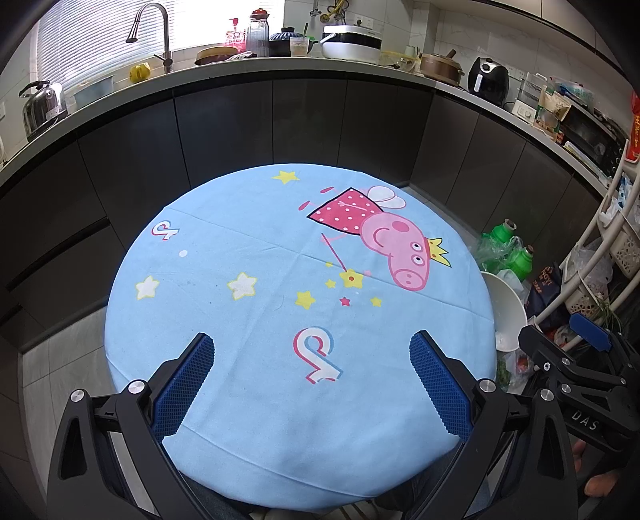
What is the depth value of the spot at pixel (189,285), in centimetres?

Depth: 28.3 centimetres.

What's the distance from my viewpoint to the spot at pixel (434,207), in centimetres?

144.3 centimetres or so.

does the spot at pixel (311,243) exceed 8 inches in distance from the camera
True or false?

true

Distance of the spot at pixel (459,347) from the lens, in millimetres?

Depth: 245 millimetres.

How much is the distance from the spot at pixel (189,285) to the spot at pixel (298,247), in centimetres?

About 15.4 centimetres apart.

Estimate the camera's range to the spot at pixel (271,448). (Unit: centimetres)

The depth is 17.3 centimetres.

